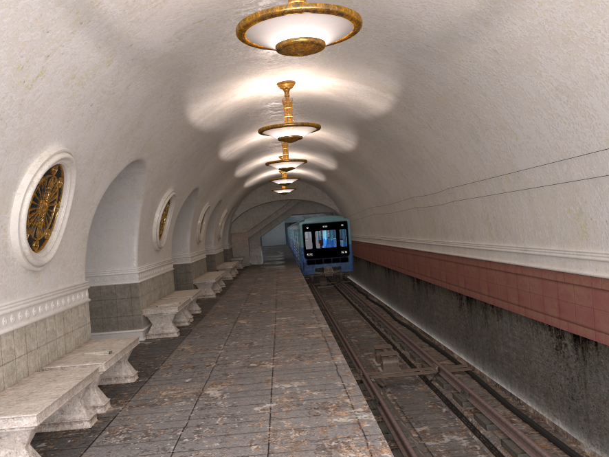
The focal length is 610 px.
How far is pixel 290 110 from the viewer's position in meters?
9.66

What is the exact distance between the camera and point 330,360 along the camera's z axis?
7.64 meters

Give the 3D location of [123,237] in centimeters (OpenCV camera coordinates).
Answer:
(-304, 15, 1022)

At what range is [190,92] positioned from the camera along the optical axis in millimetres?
8227

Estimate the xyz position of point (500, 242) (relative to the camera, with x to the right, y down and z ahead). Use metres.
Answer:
(2.81, 0.21, 8.75)

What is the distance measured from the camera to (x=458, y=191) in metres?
10.1

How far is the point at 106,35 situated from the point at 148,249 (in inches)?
253

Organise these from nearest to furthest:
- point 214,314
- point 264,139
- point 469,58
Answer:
point 469,58
point 214,314
point 264,139

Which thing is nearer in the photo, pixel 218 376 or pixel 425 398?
pixel 218 376

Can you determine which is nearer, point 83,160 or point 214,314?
point 83,160

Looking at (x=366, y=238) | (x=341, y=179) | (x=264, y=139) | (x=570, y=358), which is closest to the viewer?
(x=570, y=358)

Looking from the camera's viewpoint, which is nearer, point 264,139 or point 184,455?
point 184,455

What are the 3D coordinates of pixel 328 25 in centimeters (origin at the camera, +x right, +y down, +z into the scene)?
(18, -153, 461)

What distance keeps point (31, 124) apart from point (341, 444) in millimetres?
3629

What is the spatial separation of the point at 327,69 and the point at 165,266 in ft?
19.4

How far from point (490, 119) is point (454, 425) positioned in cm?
409

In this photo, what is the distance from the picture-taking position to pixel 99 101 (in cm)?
611

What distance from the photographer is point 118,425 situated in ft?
18.4

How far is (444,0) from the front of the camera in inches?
221

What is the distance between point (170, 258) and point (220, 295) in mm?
3700

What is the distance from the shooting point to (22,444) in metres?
4.42

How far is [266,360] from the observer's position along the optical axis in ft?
26.0

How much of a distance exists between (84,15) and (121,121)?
249 centimetres
